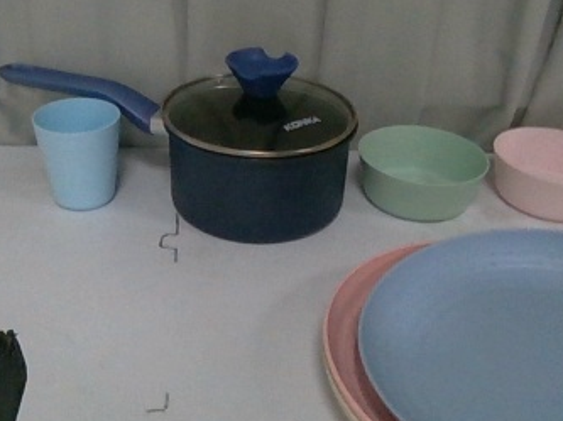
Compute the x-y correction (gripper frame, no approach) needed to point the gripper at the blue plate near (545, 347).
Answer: You'd move 20.8 cm to the right and 24.4 cm down.
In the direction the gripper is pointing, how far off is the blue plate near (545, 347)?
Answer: Around 26.2 cm to go.
